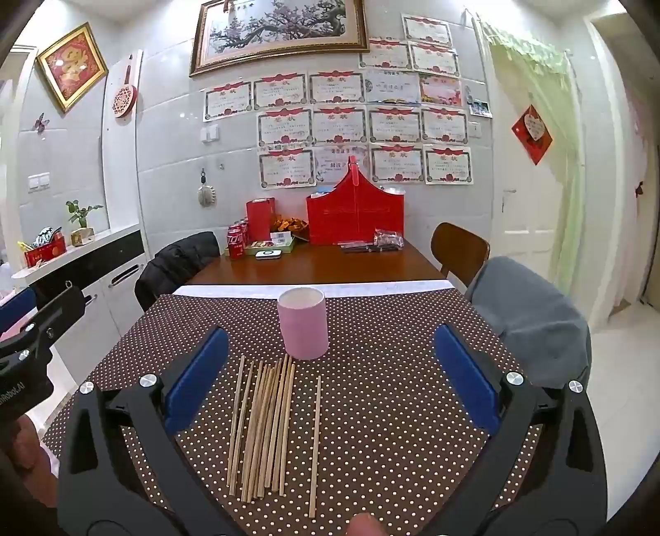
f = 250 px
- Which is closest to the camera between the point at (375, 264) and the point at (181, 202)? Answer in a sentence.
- Of the point at (375, 264) and the point at (181, 202), the camera is closer to the point at (375, 264).
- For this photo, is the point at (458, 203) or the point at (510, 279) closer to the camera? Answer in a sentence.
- Out of the point at (458, 203) and the point at (510, 279), closest to the camera is the point at (510, 279).
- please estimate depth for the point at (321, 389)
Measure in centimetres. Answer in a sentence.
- The point at (321, 389) lies at roughly 35.4 cm from the camera.
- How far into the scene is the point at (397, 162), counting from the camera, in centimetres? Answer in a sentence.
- The distance from the camera to the point at (397, 162) comes out to 117.4 cm.
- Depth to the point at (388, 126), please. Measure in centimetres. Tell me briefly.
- The depth at the point at (388, 126) is 111.7 cm.
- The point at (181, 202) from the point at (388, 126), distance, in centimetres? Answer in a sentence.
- The real-world distance between the point at (181, 202) and the point at (388, 126) is approximately 118.5 cm.
